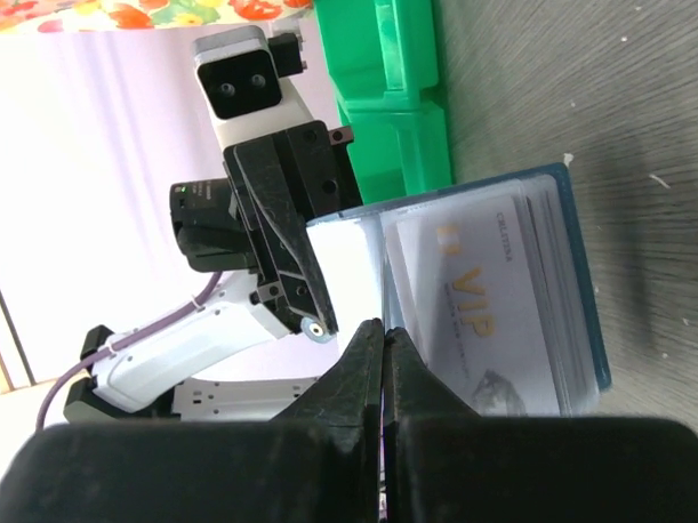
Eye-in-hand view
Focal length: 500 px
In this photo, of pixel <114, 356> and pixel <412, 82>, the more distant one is pixel <114, 356>.
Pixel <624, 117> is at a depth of 17.3 cm.
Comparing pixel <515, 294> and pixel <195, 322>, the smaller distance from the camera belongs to pixel <515, 294>.
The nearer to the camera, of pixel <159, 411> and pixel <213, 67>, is pixel <213, 67>.
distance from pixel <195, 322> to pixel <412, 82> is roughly 27.1 cm
